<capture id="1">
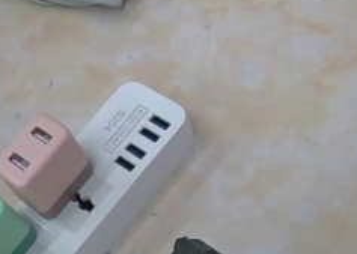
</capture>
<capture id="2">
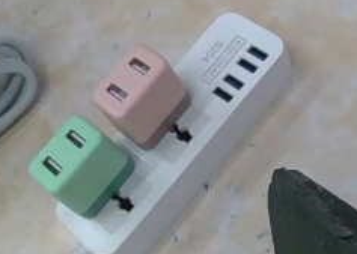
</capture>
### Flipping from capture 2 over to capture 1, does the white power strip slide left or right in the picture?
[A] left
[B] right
A

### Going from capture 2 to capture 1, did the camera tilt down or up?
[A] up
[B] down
A

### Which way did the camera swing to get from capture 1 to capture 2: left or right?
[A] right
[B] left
B

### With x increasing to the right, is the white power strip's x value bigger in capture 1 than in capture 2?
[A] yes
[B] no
B

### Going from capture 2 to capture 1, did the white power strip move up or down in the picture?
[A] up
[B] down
B

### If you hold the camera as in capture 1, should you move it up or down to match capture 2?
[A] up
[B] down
B

